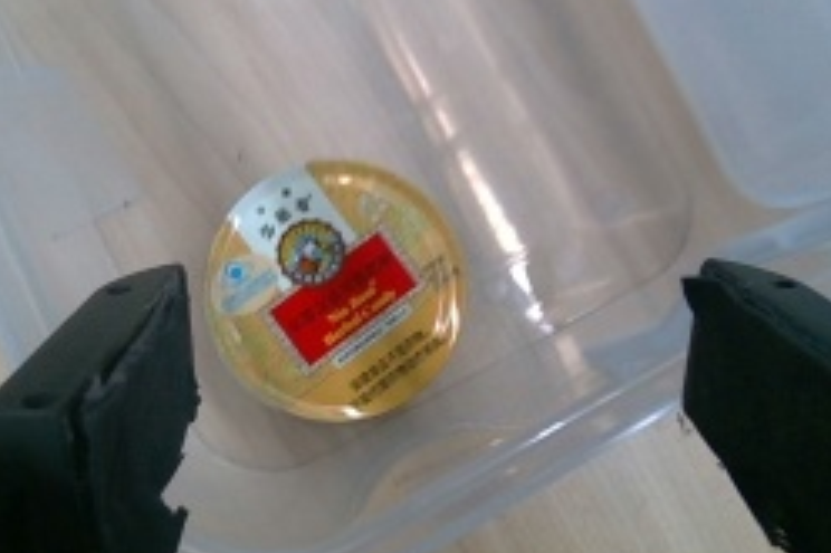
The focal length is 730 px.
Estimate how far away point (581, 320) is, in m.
0.23
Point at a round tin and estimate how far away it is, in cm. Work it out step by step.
Location: (336, 293)
Endpoints: (336, 162), (336, 420)
Span in pixels = 420 - 162 = 258 px
True span: about 6.9 cm
Depth = focal length * true span / span in pixels = 730 * 6.9 / 258 = 19.5 cm
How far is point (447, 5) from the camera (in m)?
0.24
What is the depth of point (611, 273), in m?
0.23
